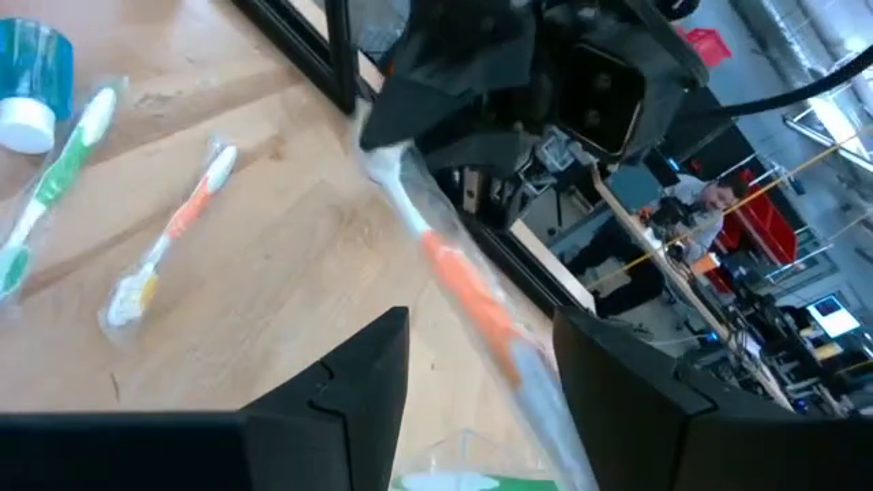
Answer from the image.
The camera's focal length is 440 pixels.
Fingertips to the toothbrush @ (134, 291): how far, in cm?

about 20.6 centimetres

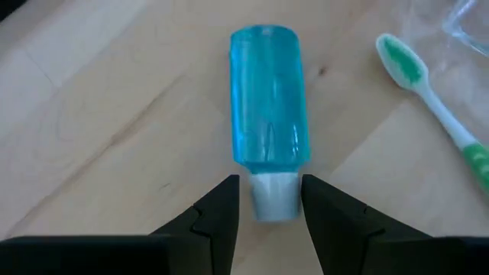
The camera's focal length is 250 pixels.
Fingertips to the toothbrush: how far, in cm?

about 8.6 centimetres

